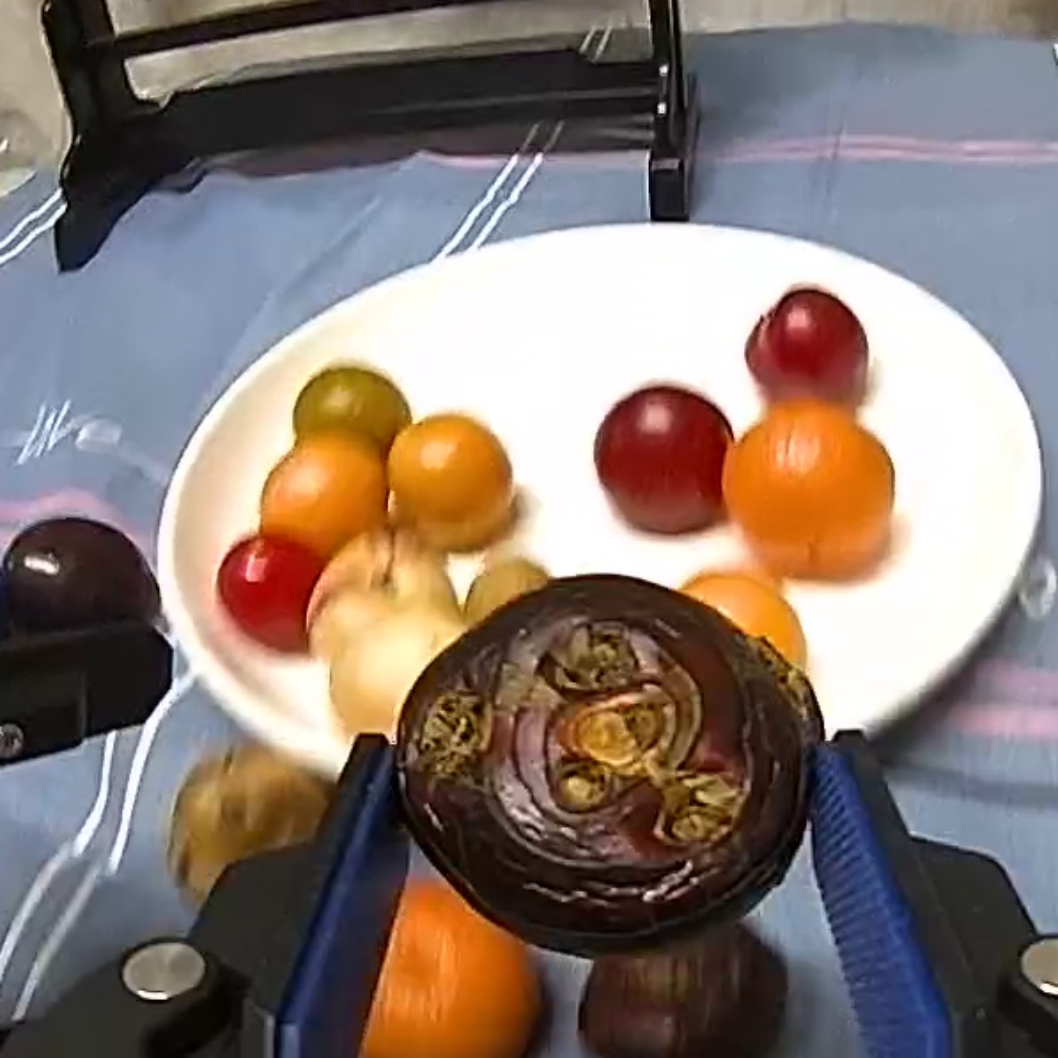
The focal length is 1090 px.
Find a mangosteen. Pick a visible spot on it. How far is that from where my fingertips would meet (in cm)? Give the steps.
Where the fingertips would meet: at (627, 786), depth ~ 12.9 cm
Mangosteen: at (617, 766), depth ~ 10.8 cm
Ahead = object depth - fingertip depth = 10.8 - 12.9 = -2.1 cm
Right of the fingertips ~ -0.1 cm
Down from the fingertips ~ -0.8 cm
Total distance = sqrt(ahead**2 + right**2 + down**2) = sqrt((-2.1)**2 + (-0.1)**2 + (-0.8)**2) = 2.2 cm
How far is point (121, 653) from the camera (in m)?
0.160
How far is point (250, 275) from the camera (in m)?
0.478
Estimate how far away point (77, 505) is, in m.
0.343
